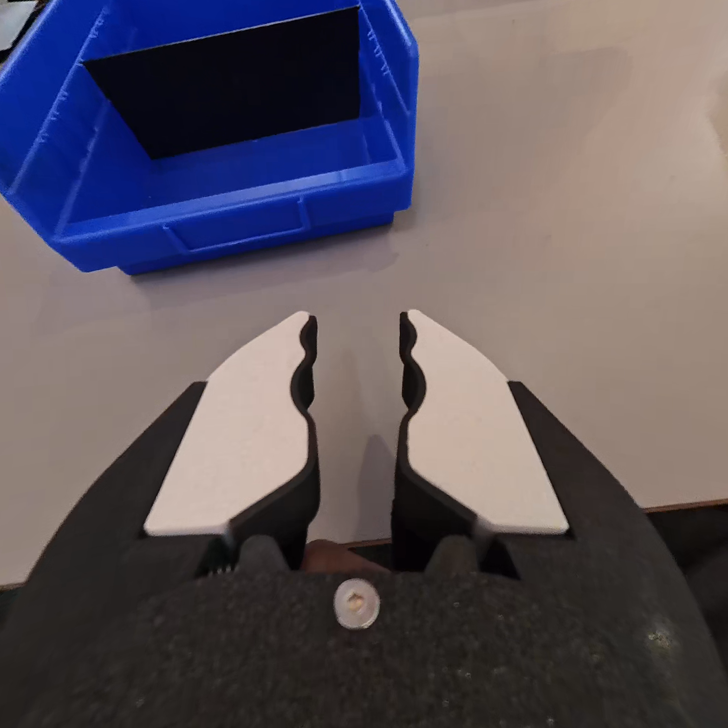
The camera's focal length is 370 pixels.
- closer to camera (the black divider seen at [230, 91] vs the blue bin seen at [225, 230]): the blue bin
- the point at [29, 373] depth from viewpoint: 22 cm
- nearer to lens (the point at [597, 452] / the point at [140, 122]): the point at [597, 452]
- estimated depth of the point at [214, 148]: 31 cm
